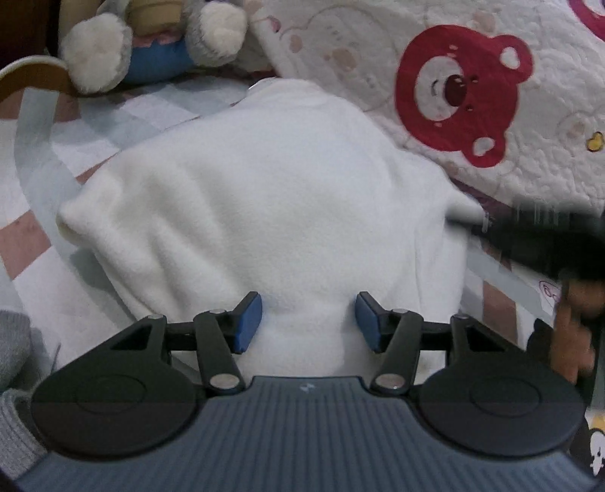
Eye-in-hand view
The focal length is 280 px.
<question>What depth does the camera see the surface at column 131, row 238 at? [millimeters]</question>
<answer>135 millimeters</answer>
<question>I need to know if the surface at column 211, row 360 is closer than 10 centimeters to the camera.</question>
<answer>Yes</answer>
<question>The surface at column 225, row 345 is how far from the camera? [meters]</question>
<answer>0.077 meters</answer>
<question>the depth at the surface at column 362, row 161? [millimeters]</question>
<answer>223 millimeters</answer>
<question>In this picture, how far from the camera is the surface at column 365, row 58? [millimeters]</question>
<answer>402 millimeters</answer>
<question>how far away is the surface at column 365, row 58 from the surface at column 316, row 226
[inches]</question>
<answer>15.1 inches</answer>
